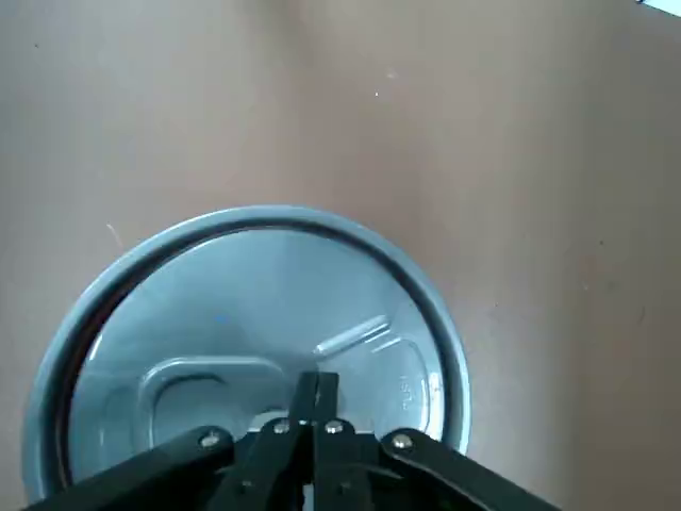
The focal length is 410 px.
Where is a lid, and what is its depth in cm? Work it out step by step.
Pixel: (259, 295)
Edge pixels: (47, 353), (449, 321)
Apparent size = sqrt((449 - 47)**2 + (353 - 321)**2) = 403 px
True size ~ 15.1 cm
Depth = focal length * true size / apparent size = 410 * 15.1 / 403 = 15.4 cm
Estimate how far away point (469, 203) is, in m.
0.421
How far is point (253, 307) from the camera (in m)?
0.163
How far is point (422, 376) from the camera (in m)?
0.176
